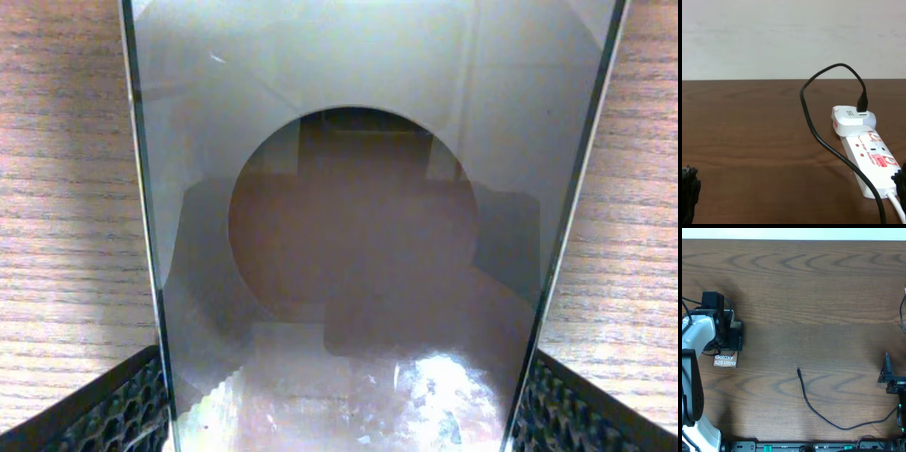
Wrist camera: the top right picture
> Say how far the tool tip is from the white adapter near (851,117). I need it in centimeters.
26.6 centimeters
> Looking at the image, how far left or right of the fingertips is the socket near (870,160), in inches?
4.4 inches right
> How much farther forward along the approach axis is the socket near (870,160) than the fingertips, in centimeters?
16.5 centimeters
